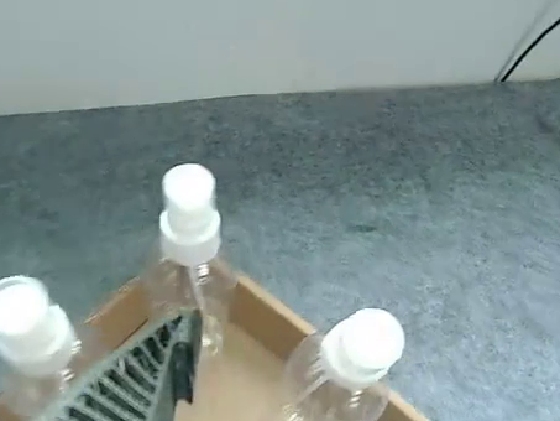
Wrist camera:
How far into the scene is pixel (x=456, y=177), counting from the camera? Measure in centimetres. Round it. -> 42 centimetres
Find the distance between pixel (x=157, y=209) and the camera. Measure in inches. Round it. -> 14 inches
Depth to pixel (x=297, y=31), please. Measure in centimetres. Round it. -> 40 centimetres
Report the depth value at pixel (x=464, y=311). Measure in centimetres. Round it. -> 35 centimetres
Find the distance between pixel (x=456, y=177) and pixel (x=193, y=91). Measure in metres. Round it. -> 0.20 metres
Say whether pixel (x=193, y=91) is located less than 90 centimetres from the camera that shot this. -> yes
